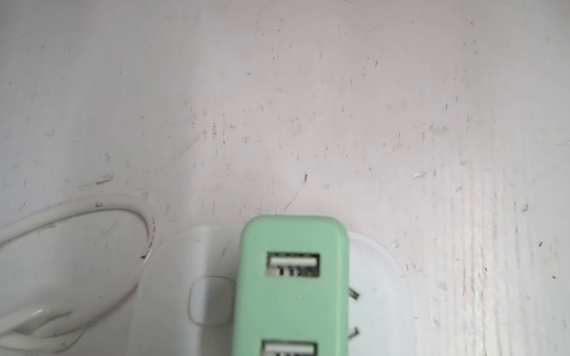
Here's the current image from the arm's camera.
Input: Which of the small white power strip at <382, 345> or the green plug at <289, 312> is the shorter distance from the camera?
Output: Weighing the small white power strip at <382, 345> against the green plug at <289, 312> for camera distance, the nearer is the green plug.
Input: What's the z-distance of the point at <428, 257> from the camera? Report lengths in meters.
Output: The point at <428, 257> sits 0.154 meters from the camera.
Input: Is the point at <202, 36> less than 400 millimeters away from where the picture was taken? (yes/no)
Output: Yes.
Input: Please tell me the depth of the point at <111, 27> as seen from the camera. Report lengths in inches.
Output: Along the camera's viewing axis, the point at <111, 27> is 8.2 inches out.
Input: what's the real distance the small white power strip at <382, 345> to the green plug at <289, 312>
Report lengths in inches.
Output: The estimated distance from the green plug at <289, 312> to the small white power strip at <382, 345> is 3.3 inches.
